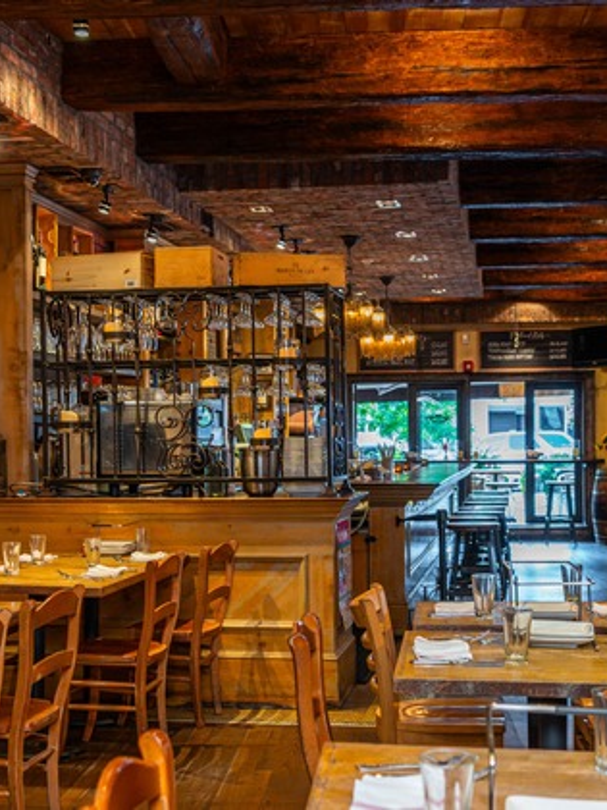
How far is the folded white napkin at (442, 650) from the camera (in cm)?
317.6
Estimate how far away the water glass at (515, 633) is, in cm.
311.1
